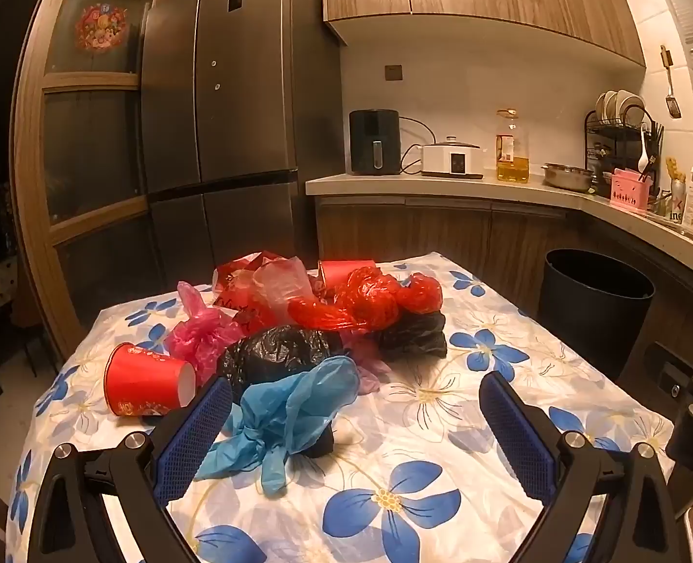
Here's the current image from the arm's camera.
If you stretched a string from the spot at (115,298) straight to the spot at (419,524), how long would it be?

138cm

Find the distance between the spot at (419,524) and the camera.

15cm

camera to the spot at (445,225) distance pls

96cm

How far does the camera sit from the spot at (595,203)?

67cm

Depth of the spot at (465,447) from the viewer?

21cm

